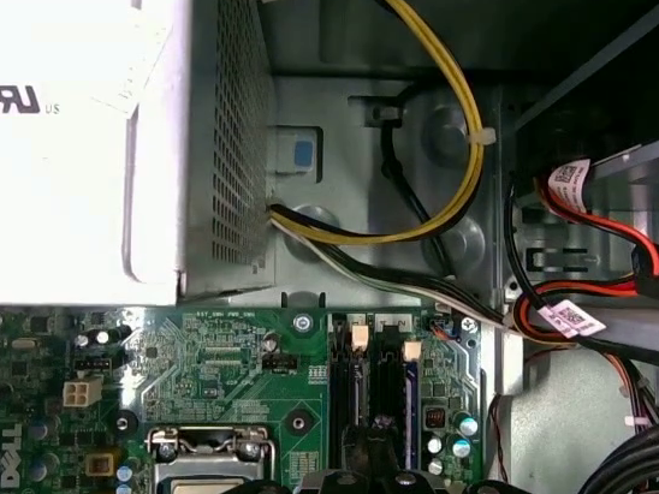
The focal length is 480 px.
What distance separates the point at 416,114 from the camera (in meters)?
0.229

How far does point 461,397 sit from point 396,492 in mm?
116

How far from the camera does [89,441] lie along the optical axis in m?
0.202

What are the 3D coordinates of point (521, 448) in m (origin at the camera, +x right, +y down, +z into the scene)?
(0.092, 0.097, 0.223)

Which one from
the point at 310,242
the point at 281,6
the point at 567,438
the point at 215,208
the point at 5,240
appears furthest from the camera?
the point at 567,438

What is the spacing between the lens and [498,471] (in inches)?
8.46

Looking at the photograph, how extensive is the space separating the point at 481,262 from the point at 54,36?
19.5 cm

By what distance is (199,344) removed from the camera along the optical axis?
0.682 ft

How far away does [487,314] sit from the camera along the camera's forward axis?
0.201m

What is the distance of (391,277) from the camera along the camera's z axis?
20.9 centimetres

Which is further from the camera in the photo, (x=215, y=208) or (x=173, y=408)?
(x=173, y=408)

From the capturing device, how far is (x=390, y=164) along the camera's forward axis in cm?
22.5

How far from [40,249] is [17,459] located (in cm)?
18.6

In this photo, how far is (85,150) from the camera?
0.069 metres

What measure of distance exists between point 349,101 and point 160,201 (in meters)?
0.176

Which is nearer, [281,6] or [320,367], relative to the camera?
[281,6]

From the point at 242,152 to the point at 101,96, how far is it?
0.183ft

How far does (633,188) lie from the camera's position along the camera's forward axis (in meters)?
0.171

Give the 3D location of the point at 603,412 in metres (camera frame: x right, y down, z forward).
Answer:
(0.135, 0.082, 0.228)

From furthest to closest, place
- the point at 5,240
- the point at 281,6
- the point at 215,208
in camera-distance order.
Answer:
the point at 281,6
the point at 215,208
the point at 5,240

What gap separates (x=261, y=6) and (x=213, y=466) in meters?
0.180

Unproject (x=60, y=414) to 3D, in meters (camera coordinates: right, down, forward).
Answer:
(-0.115, 0.072, 0.202)

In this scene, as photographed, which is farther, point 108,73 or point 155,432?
point 155,432
